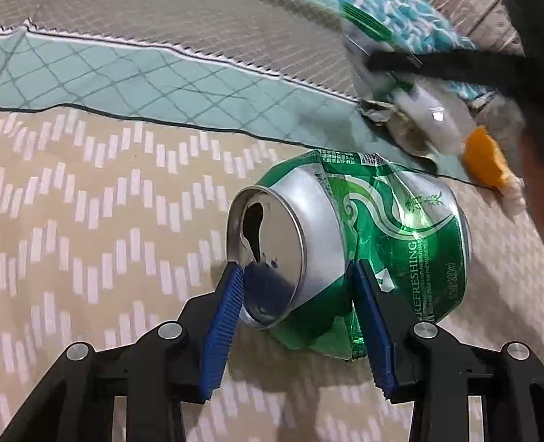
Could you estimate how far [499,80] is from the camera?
143 mm

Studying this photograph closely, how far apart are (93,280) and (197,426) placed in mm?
76

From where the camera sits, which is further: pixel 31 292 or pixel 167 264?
pixel 167 264

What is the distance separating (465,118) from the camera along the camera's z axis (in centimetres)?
51.7

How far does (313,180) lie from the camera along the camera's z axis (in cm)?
11.5

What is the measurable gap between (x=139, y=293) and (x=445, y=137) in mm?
307

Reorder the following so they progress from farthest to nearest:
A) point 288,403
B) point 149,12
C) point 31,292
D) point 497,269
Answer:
point 497,269 > point 149,12 > point 288,403 > point 31,292

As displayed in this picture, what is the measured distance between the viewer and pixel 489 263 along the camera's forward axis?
0.29 m

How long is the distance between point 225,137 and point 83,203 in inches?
3.96

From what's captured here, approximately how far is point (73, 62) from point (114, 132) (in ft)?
0.24

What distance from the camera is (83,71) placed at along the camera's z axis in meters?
0.17

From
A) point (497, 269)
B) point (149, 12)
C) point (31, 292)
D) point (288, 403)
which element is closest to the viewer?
point (31, 292)

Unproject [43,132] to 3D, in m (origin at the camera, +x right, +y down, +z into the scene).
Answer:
(-0.130, -0.046, 0.141)

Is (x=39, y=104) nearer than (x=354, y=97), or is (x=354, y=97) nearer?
(x=39, y=104)

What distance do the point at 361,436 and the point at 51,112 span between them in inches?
9.89

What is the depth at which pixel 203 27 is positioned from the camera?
25.8 centimetres

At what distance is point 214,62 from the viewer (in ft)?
0.77

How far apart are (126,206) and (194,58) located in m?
0.15

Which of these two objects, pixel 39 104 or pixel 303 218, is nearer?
pixel 303 218

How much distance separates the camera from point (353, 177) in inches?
4.73

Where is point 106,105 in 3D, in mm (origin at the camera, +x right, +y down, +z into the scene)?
(-103, -68, 168)

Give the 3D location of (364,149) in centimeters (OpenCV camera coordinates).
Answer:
(8.2, -6.3, 27.1)

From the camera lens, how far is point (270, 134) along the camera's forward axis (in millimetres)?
222
